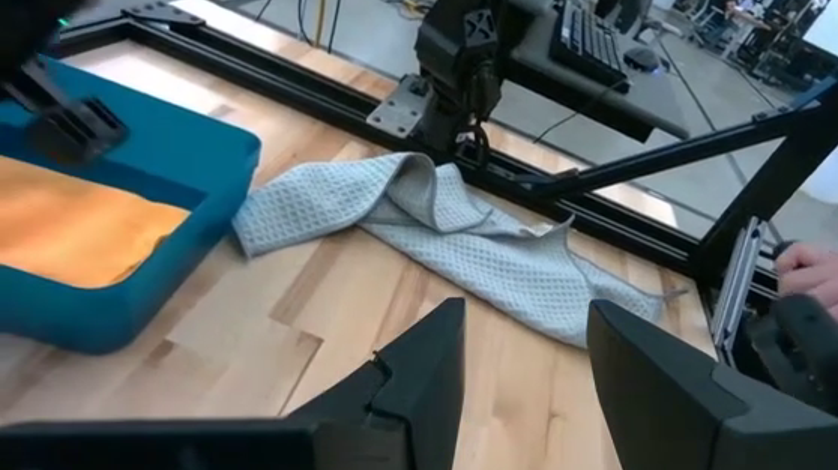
what sideways move puts the gripper in line with the teal bin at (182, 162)? Measure in inches. Answer: 9.9 inches to the left
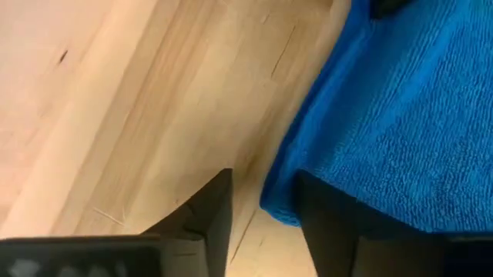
what sideways move puts the gripper in line with the blue cloth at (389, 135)? Measure in inches. Answer: 1.8 inches to the right
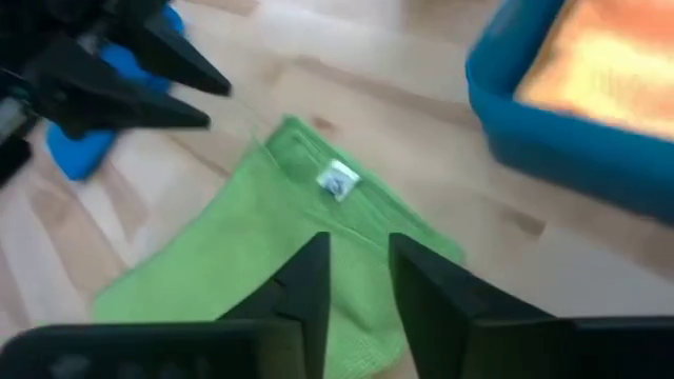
what sideways move puts the gripper in line with the small tag? Measure in inches. Answer: 0.3 inches to the left
